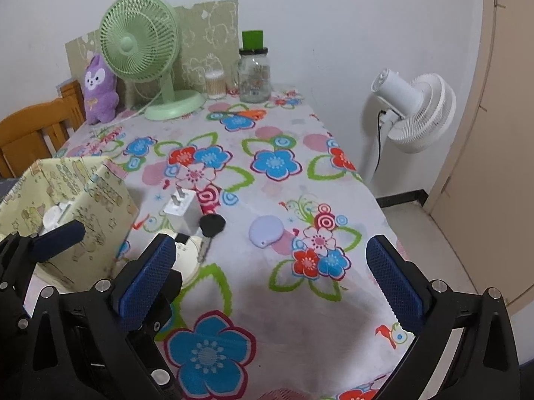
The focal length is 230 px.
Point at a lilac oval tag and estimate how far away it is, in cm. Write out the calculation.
Pixel: (266, 230)
Endpoints: (249, 238), (282, 222)
Size in pixels = √((282 - 249)² + (238 - 222)²) = 37 px
Actual size ≈ 4.3 cm
Distance from the camera = focal length · actual size / size in pixels = 230 · 4.3 / 37 = 26.7 cm
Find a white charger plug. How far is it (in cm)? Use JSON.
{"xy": [182, 210], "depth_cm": 23.7}
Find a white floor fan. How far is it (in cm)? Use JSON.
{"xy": [414, 113], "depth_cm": 58.7}
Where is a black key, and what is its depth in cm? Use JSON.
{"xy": [212, 225], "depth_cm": 26.8}
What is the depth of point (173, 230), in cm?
26.4
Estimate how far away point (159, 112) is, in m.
0.523
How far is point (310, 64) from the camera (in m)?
0.668
